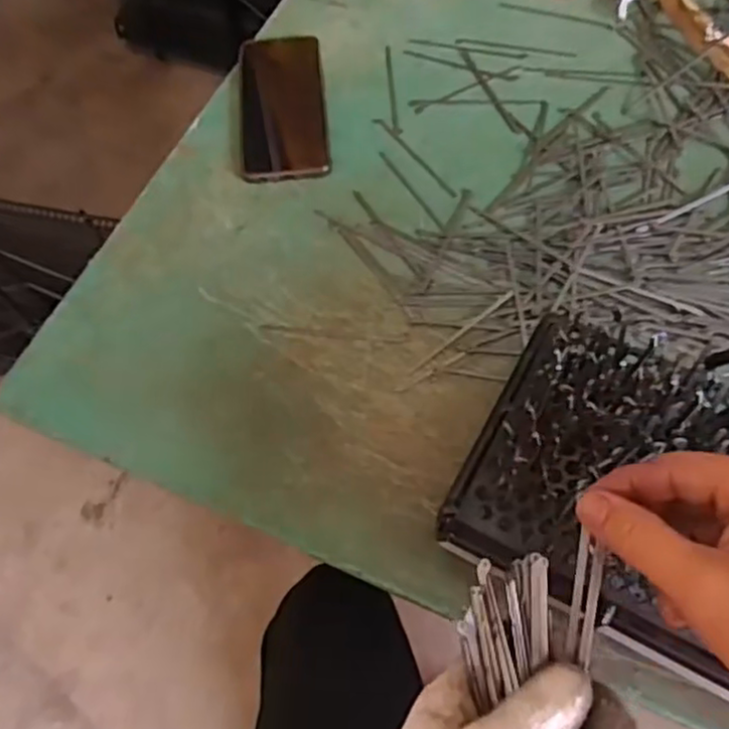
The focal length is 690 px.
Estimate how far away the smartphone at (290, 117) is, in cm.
61.2
